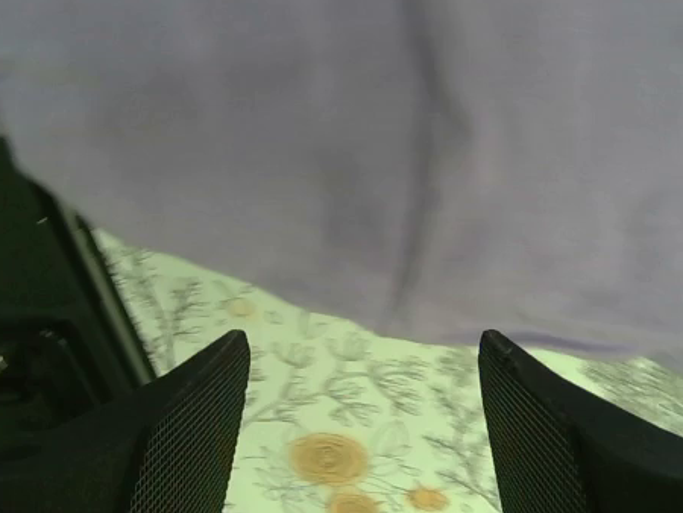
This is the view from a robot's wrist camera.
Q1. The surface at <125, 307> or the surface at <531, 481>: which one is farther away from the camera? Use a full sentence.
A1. Of the surface at <125, 307> and the surface at <531, 481>, the more distant from the viewpoint is the surface at <125, 307>.

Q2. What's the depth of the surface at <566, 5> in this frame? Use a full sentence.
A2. The depth of the surface at <566, 5> is 162 millimetres.

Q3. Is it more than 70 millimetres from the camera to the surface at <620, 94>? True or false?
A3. true

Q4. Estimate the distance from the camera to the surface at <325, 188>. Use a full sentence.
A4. The surface at <325, 188> appears at a camera distance of 201 millimetres.

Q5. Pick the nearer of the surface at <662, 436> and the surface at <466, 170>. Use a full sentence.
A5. Of the two, the surface at <662, 436> and the surface at <466, 170>, the one nearest the camera is the surface at <662, 436>.

